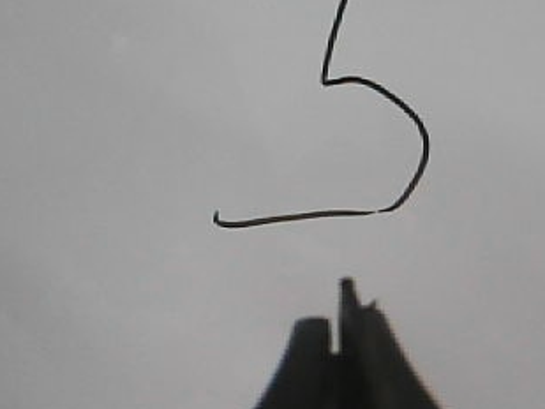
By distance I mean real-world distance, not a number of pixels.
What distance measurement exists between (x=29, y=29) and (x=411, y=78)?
210 millimetres

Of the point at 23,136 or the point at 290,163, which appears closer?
the point at 290,163

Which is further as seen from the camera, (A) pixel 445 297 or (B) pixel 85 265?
(B) pixel 85 265

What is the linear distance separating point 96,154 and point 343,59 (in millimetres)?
138

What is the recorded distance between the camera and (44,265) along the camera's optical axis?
453mm

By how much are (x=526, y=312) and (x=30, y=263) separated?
0.818 feet

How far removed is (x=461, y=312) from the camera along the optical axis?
0.364 metres

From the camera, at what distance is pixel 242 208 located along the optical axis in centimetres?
40.8

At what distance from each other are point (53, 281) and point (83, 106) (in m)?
0.089

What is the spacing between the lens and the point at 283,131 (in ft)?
1.313

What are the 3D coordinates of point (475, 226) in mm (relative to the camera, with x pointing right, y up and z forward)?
(85, -9, 362)

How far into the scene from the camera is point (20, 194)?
461 millimetres

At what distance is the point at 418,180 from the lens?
14.66 inches

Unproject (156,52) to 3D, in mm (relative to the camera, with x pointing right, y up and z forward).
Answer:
(-57, 75, 429)

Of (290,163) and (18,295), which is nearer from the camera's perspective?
(290,163)

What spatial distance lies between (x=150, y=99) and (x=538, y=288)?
20.5cm

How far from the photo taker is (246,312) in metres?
0.406

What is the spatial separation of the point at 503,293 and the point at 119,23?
0.229 metres

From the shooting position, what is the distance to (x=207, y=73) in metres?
0.417

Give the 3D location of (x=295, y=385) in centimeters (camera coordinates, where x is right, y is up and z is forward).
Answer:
(0.3, -1.9, 9.4)

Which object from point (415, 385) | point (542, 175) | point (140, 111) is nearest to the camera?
point (415, 385)

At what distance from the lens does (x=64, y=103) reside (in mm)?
451

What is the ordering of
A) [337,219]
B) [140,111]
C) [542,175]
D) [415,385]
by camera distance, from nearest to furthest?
[415,385] < [542,175] < [337,219] < [140,111]
